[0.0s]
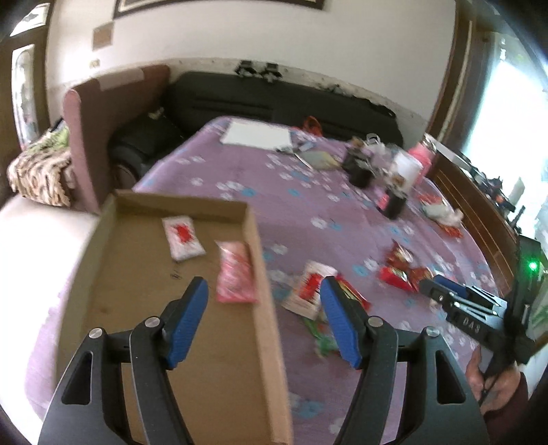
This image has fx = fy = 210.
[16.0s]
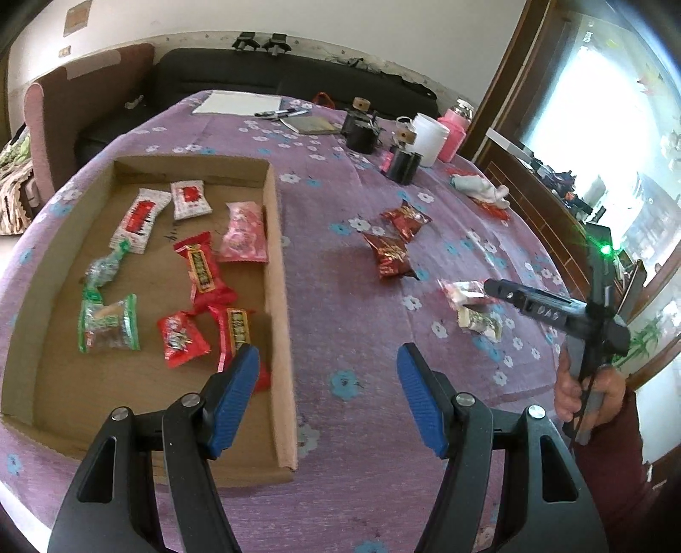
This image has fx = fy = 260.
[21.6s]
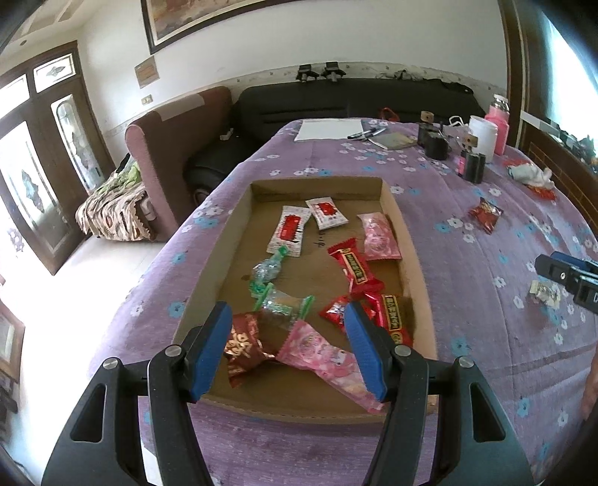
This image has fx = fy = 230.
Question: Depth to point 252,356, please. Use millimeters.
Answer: 163

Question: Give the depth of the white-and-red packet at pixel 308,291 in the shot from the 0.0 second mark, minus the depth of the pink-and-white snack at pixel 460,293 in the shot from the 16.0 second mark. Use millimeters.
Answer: -37

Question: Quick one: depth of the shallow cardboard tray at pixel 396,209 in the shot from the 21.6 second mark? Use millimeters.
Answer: 255

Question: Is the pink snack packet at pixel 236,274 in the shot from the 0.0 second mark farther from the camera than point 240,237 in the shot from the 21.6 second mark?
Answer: No.

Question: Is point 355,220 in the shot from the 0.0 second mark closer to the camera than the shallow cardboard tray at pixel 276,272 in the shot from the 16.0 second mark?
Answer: No.

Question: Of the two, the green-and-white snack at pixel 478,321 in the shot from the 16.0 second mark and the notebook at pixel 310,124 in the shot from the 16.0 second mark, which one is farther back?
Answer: notebook

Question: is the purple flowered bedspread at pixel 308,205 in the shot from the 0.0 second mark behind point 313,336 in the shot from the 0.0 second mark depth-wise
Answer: Yes.

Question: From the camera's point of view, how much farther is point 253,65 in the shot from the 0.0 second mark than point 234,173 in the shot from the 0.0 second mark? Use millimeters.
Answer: 859

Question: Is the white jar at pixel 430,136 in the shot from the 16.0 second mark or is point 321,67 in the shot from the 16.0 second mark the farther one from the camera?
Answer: point 321,67 in the shot from the 16.0 second mark

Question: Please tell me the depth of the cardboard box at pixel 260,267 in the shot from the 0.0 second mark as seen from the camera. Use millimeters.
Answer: 223

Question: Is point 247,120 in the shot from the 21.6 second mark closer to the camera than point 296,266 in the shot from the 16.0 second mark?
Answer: No.

